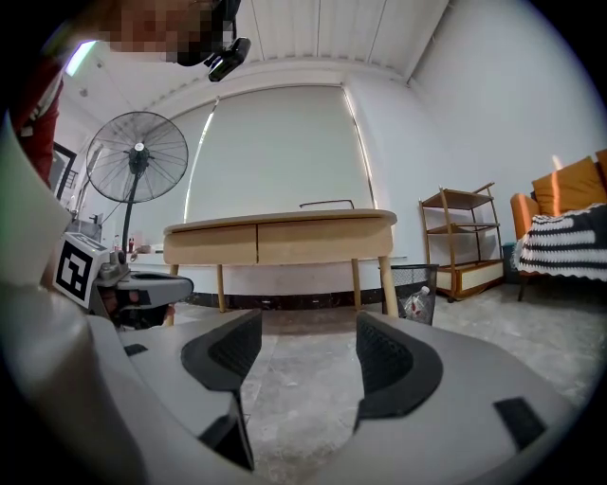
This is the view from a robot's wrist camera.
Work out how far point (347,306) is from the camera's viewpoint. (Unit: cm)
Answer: 81.7 cm
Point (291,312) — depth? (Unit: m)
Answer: 0.805 m
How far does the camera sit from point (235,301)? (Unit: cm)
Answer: 84.9 cm
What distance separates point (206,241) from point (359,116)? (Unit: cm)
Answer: 177.8 cm
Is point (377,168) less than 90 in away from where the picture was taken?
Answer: yes
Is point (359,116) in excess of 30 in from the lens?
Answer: yes
